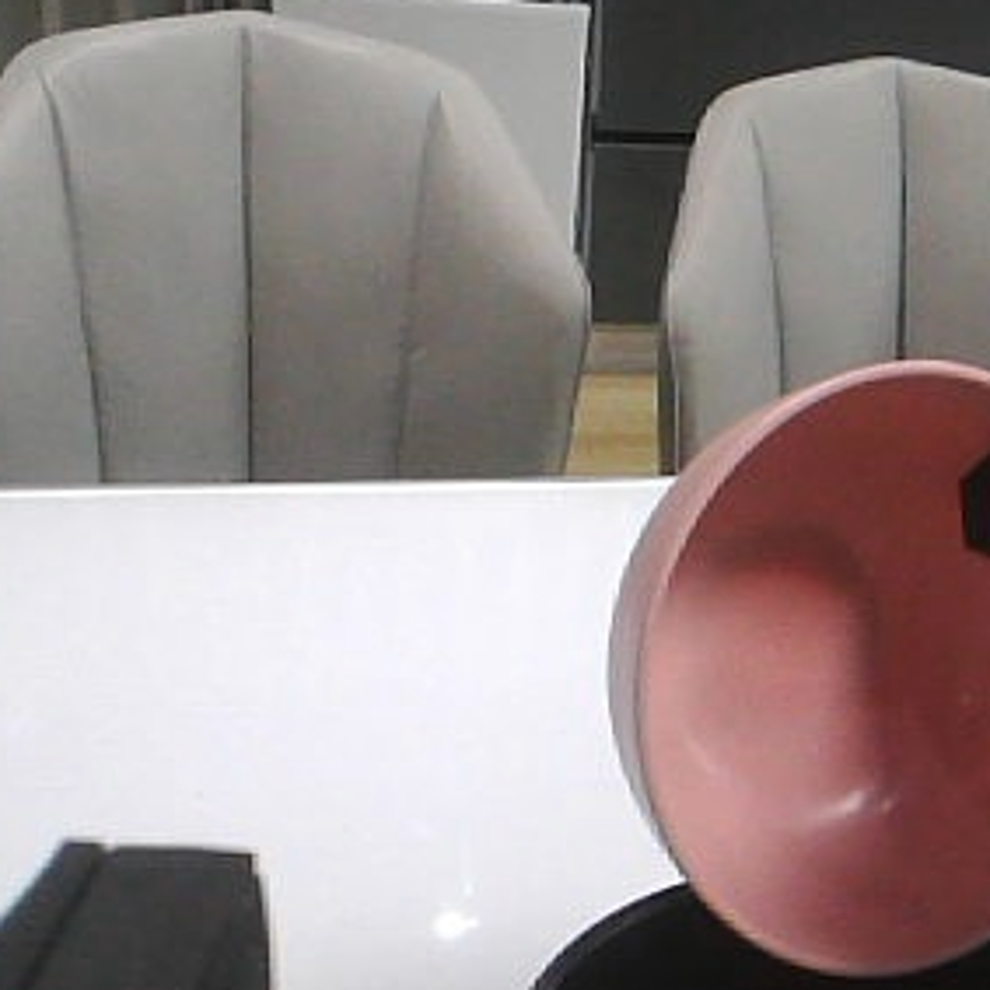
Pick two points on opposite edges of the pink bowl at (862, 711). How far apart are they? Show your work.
Real size ≈ 12.9 cm
Edges: (814, 386), (933, 958)
Size in the image = √((933 − 814)² + (958 − 386)²) = 584 px
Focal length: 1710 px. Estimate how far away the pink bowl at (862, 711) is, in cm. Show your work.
Depth = focal length × real size ÷ size in the image = 1710 × 12.9 ÷ 584 = 37.8 cm
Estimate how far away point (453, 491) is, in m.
0.93
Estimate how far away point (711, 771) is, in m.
0.39
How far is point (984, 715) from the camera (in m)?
0.41
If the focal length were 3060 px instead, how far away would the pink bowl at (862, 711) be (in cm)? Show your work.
Depth = focal length × real size ÷ size in the image = 3060 × 12.9 ÷ 584 = 67.6 cm
